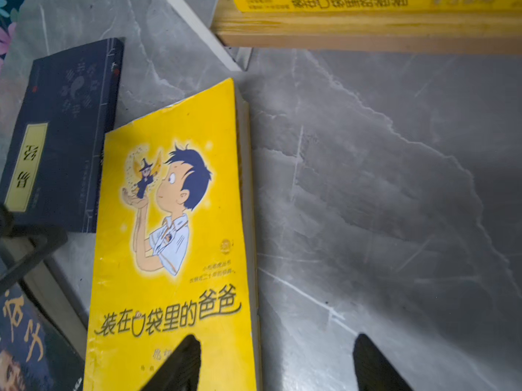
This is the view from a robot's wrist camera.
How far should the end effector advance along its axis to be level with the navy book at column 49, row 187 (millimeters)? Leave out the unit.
172
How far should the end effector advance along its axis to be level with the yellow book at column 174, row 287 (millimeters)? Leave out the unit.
72
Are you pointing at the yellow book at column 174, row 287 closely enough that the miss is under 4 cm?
nope
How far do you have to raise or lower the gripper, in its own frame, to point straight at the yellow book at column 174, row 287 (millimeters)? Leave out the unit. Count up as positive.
-41
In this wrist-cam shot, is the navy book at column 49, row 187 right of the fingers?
nope
